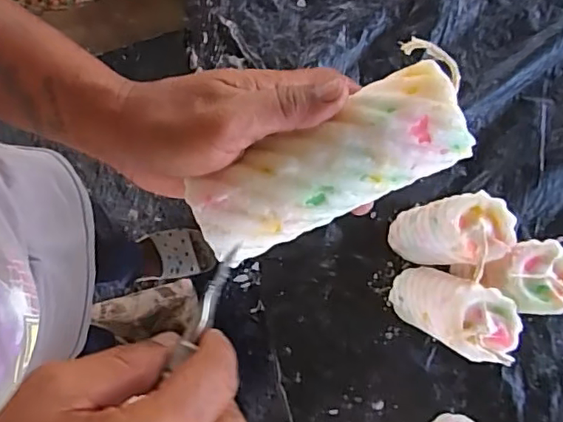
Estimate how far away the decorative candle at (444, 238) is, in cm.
47.3
